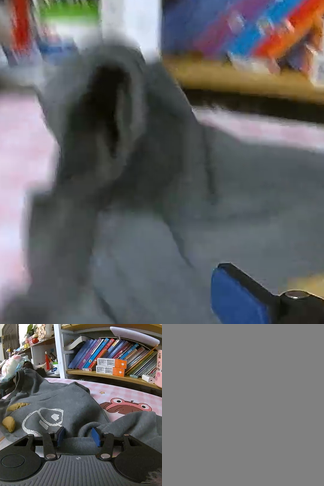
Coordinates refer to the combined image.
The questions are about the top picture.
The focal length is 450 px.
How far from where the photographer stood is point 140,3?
1.603 ft

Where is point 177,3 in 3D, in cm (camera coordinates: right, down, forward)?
(2.5, -21.1, 57.3)

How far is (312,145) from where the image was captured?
0.470 meters

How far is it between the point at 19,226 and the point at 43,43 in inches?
13.86

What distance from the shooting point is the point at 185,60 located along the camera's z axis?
58.3 cm

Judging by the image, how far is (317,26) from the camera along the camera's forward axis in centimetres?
53.9

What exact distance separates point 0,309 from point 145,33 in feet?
1.196

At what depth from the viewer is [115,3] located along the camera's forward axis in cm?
55.8

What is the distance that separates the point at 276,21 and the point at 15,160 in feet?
1.260

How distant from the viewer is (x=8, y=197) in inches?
13.20

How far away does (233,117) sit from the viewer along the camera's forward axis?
0.518 m

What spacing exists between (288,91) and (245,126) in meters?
0.090

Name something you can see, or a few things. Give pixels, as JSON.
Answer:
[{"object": "sweatshirt", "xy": [216, 206]}]

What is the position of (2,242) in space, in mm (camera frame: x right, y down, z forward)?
(-106, 55, 285)

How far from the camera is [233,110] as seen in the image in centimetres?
58.8
